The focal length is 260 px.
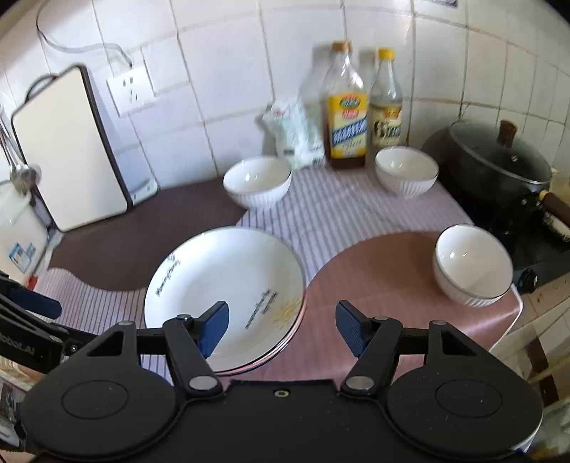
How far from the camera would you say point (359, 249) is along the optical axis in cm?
37.0

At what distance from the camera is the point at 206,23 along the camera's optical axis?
325mm

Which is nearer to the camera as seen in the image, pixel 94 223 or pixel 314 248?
pixel 314 248

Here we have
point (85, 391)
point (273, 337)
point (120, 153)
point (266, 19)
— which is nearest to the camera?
point (85, 391)

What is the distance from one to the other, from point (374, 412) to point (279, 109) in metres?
0.51

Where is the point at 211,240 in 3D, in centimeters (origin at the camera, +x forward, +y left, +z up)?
(35.9, 9.6, 0.6)

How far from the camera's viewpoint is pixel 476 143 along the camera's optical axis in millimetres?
391

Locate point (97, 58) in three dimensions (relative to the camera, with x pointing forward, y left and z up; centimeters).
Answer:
(31.7, 35.1, 35.9)

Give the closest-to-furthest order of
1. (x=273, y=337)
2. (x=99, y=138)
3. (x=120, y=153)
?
(x=273, y=337)
(x=99, y=138)
(x=120, y=153)

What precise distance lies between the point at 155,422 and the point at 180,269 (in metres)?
0.32

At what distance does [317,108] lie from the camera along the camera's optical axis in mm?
472

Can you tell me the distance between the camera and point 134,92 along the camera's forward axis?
1.286 feet

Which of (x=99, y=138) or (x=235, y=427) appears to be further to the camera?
(x=99, y=138)

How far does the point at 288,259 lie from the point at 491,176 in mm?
372

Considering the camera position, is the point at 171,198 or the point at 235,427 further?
the point at 171,198

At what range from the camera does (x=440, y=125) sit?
1.649ft

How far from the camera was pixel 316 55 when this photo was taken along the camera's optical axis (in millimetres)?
394

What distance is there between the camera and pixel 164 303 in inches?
12.03

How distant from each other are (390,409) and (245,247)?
0.32 metres

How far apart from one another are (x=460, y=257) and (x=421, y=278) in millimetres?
66

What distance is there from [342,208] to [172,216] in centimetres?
31.8

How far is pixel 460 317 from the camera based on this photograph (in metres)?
0.27

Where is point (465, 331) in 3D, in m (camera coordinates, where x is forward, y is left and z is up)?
(0.261, -0.235, -0.109)
